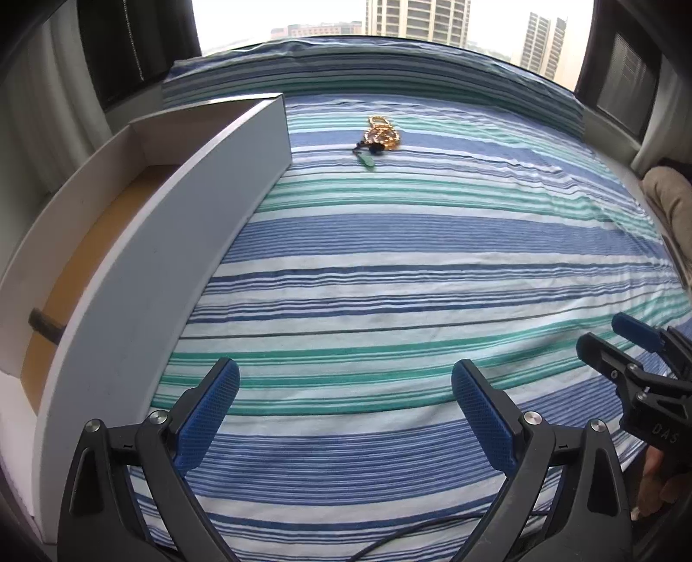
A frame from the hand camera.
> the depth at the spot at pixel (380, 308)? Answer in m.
Somewhere near 0.212 meters.
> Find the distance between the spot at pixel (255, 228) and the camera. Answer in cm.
That's 26.2 centimeters.
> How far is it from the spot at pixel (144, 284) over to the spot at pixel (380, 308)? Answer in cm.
They're about 18.1 centimeters apart.
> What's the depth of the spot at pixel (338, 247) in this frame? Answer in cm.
The camera is 24.6 centimeters from the spot at pixel (338, 247).
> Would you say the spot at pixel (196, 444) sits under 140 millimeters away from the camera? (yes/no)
Yes.
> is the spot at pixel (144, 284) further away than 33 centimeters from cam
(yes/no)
No.
